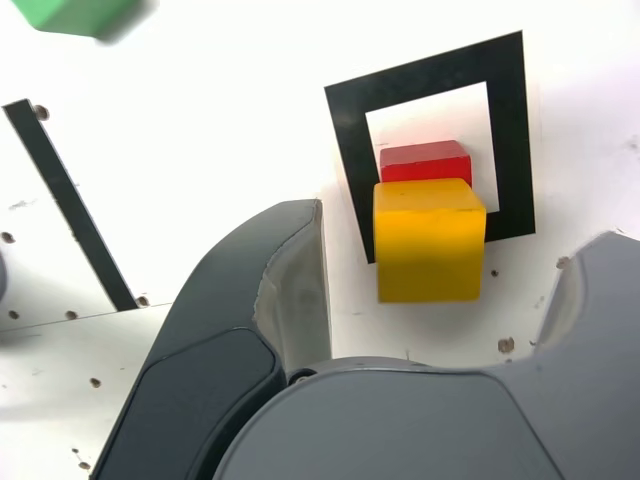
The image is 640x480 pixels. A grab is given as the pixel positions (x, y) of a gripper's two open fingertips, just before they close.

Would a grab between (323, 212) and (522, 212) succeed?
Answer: Yes

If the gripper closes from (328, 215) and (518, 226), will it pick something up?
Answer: Yes

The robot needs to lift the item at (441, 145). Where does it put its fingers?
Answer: [[350, 220], [492, 217]]

